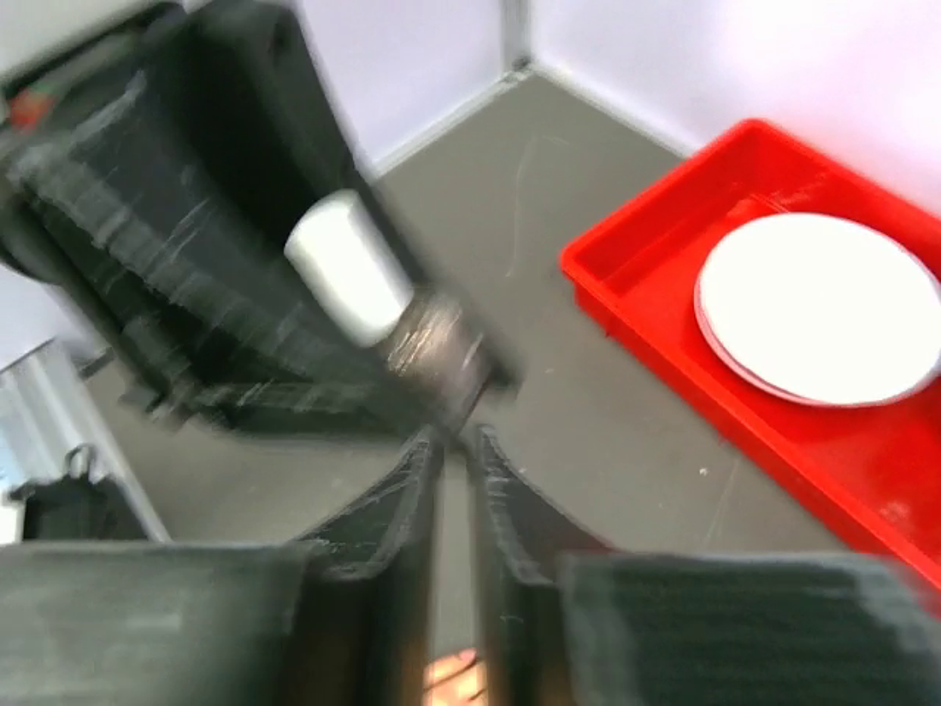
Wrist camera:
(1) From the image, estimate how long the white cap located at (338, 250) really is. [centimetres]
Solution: 3.5 cm.
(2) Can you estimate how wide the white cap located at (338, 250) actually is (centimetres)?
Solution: 2.3 cm.
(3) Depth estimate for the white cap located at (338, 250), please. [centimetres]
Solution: 14.1 cm.
